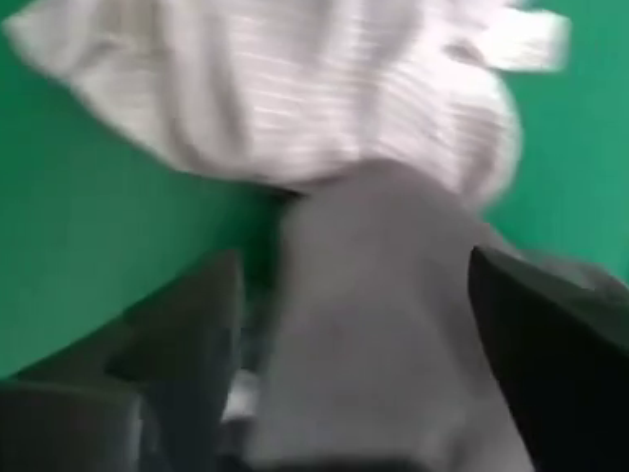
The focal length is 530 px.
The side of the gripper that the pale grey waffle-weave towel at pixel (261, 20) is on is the left.
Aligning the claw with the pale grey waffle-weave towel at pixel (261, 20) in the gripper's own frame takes 3.5 cm left and 3.9 cm up.
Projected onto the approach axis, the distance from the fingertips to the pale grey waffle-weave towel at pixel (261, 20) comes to 16.3 cm.
